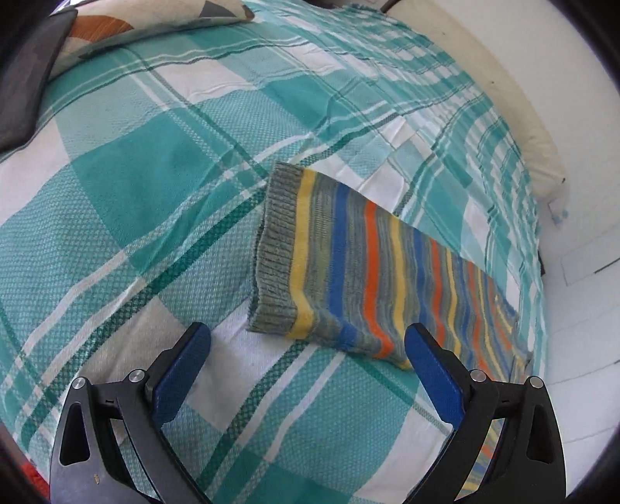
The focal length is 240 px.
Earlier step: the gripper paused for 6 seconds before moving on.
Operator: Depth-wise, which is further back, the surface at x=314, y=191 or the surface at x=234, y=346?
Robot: surface at x=314, y=191
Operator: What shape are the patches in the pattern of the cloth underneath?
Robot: The patches are four-sided, like squares or rectangles.
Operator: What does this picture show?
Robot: A two-fingered gripper is held over a grey knitted item with yellow, blue and orange stripes, lying on a teal and white plaid cloth.
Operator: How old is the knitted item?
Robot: Can't tell from the photo.
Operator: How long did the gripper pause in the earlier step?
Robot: It paused for 6 seconds.
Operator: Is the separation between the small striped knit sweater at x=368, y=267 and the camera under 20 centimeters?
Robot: yes
